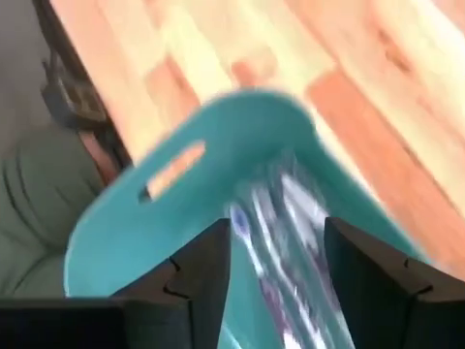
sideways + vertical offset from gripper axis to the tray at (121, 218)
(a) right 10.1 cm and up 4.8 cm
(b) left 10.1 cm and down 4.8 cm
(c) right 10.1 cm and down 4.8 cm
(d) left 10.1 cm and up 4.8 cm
b
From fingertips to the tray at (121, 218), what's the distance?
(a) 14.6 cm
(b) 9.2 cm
a
